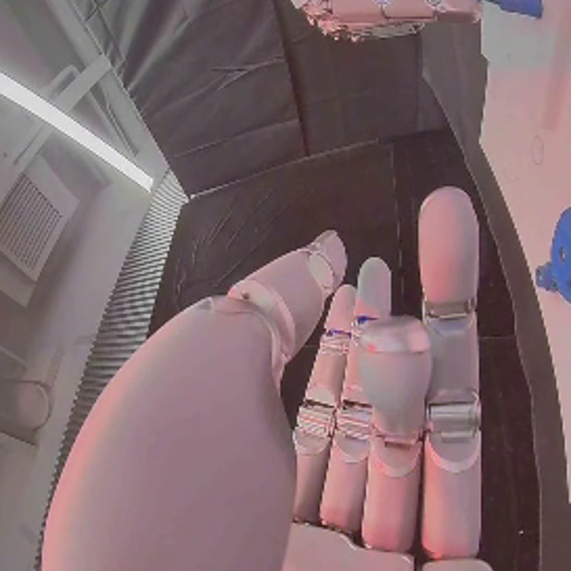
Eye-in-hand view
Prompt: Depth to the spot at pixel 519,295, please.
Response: about 28.0 centimeters

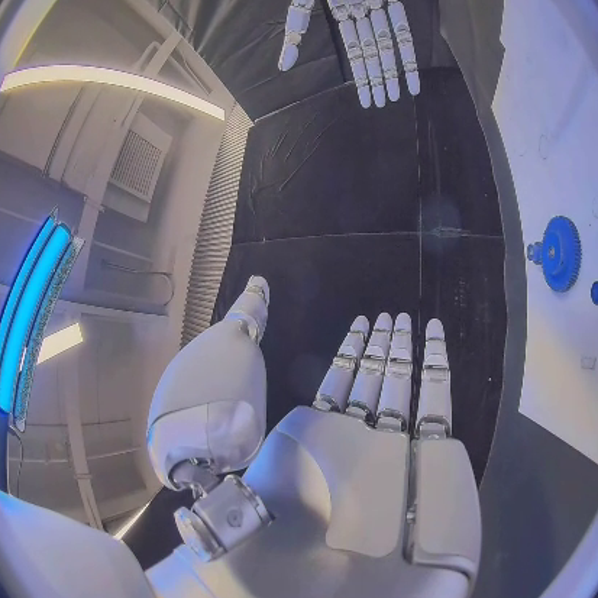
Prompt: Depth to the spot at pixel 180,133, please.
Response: about 163.6 centimeters

